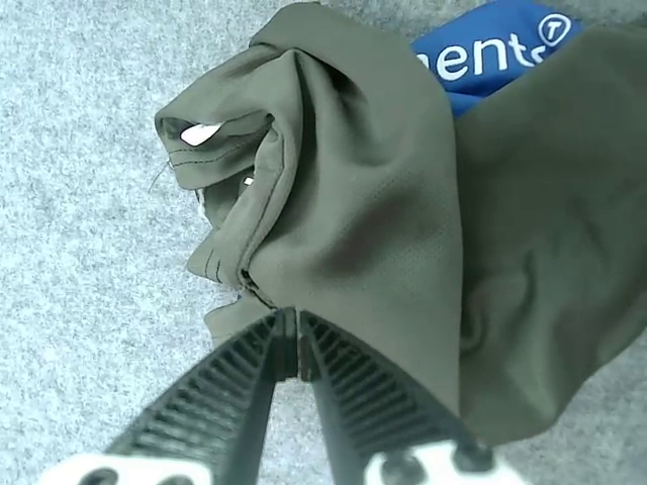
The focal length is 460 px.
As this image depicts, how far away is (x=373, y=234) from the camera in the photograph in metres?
0.139

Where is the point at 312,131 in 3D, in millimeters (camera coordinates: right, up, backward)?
(-3, 38, -155)

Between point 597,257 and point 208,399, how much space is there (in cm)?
14.0

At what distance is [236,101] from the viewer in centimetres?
15.9

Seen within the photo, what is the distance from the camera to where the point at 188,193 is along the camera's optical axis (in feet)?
0.824

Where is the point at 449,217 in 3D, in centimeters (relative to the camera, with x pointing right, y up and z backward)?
(3.9, 0.8, -13.8)

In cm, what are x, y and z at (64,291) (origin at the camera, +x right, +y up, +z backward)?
(-15.5, -2.9, -27.6)

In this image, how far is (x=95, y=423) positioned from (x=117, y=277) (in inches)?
3.75

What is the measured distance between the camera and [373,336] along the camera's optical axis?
144 millimetres

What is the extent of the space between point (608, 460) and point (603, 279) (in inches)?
4.69

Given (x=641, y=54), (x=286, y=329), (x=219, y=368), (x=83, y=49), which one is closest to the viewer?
(x=219, y=368)

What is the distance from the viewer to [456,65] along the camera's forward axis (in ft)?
0.591

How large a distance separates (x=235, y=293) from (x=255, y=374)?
15.5cm

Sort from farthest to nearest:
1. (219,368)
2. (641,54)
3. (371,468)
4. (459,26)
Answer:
(459,26) > (641,54) > (219,368) > (371,468)

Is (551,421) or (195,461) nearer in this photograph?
(195,461)

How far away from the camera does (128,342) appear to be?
271 mm

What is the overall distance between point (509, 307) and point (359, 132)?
84 mm

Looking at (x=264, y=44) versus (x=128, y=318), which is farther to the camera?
(x=128, y=318)

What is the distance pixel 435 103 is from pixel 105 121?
7.67 inches

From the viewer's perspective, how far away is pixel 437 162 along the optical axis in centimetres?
13.7

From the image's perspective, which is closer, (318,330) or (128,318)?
(318,330)

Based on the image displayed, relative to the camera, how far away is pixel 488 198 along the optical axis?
0.170 m

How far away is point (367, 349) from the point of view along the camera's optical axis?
112 millimetres
